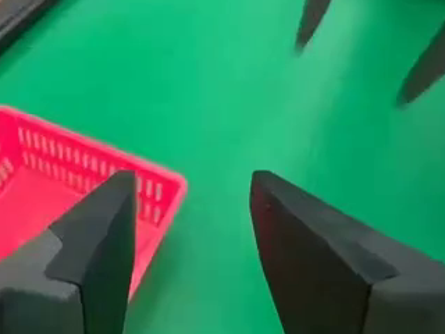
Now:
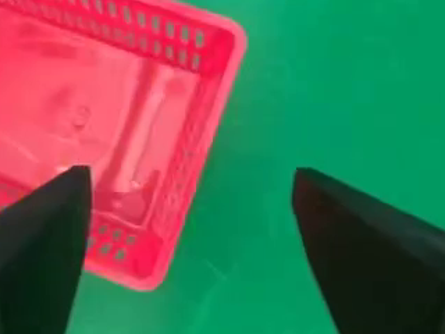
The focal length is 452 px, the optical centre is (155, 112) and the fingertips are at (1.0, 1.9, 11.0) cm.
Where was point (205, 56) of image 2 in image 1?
[162, 208]
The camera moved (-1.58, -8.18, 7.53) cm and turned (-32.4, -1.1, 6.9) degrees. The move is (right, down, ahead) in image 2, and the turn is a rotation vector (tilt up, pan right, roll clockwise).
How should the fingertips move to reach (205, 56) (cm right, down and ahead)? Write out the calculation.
Match in image 1: (162, 208)
Lens distortion: small
With the camera's turn undone = (162, 208) rotated by (32.4, 1.1, -6.9) degrees = (167, -58)
Shift in y = -58 − 56 = -114 px
Pixels from centre = -58 − 112 = -170 px
Depth = (focal length × move down − pixels from centre × move ahead) ÷ shift = (452 × (-8.18) − (-170) × 7.53) ÷ (-114) = (-3697.36 − (-1280.1)) ÷ (-114) = -2417.26 ÷ (-114) = 21.2 cm
Right of the camera = (x − centre x) × depth ÷ focal length = (205 − 155) × 21.2 ÷ 452 = 2.3 cm
Down from the camera = (y − centre y) × depth ÷ focal length = (56 − 112) × 21.2 ÷ 452 = -2.6 cm
Offset = (right, down, depth) − fingertips = (2.3, -2.6, 21.2) − (1.0, 1.9, 11.0) = (1.3, -4.5, 10.2) cm
Between the fingers? no
